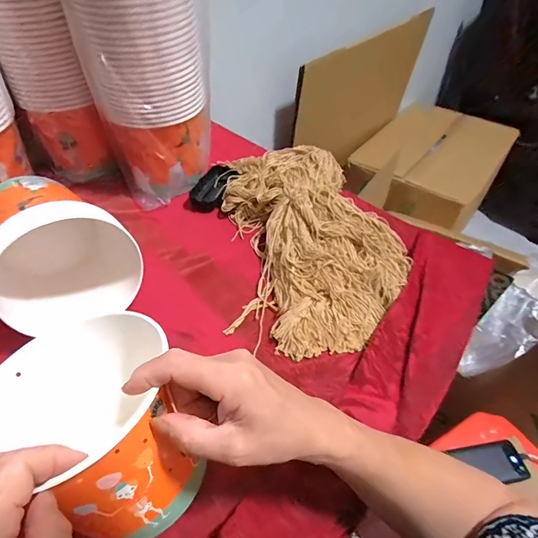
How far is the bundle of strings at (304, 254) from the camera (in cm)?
55.1
